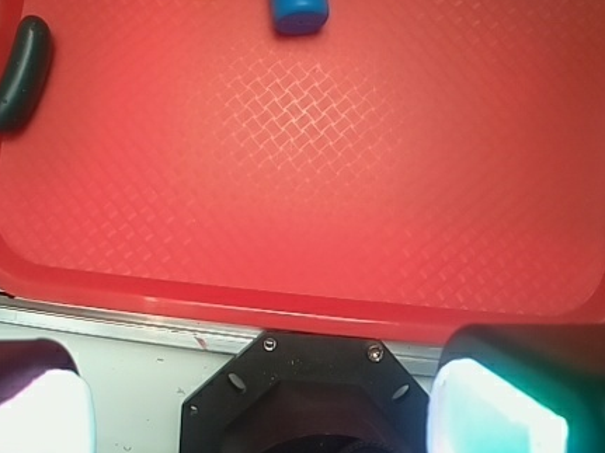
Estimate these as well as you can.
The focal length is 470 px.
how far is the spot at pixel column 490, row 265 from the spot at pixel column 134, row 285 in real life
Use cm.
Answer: 21.2
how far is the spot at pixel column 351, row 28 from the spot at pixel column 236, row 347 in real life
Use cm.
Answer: 20.7
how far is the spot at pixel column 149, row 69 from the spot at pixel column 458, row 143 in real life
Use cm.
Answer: 19.4
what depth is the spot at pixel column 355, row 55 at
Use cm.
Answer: 28.3
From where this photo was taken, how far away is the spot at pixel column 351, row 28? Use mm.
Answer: 283
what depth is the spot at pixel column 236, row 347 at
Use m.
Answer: 0.279
